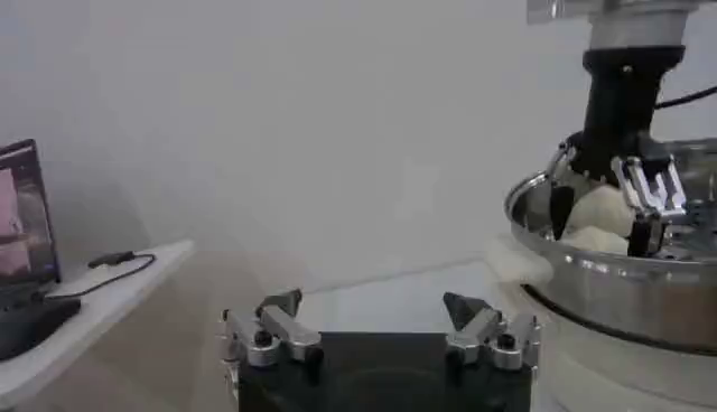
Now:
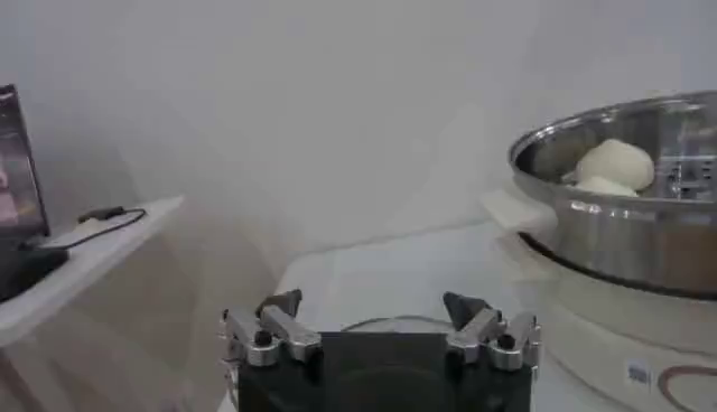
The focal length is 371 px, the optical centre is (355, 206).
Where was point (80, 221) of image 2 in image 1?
[91, 266]
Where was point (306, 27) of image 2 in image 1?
[309, 77]
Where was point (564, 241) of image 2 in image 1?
[560, 291]
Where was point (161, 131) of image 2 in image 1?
[171, 176]
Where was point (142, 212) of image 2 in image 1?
[152, 257]
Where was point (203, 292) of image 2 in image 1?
[209, 332]
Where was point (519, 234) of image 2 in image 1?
[518, 284]
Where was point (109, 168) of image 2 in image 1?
[119, 212]
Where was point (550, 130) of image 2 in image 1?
[542, 178]
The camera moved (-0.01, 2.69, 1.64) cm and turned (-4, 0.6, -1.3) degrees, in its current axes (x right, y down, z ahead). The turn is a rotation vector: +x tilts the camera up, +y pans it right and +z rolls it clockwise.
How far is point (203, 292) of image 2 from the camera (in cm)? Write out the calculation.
Match in image 1: (209, 332)
Lens distortion: small
Corrected for the turn = (209, 332) rotated by (4, -0.6, 1.3) degrees = (205, 301)
Disparity in y = 301 - 292 = 9 px, too small to triangulate
Depth ~ 90.7 cm
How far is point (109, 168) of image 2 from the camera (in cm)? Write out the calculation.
Match in image 1: (119, 212)
Lens distortion: small
Corrected for the turn = (119, 212) rotated by (4, -0.6, 1.3) degrees = (113, 181)
Disparity in y = 181 - 168 = 13 px
Pixels from centre = 181 - 206 = -25 px
Depth = (focal length * move down - pixels from centre * move ahead) / disparity = (371 * 2.69 - (-25) * 1.64) / 13 = (997.99 - (-41)) / 13 = 1038.99 / 13 = 79.9 cm
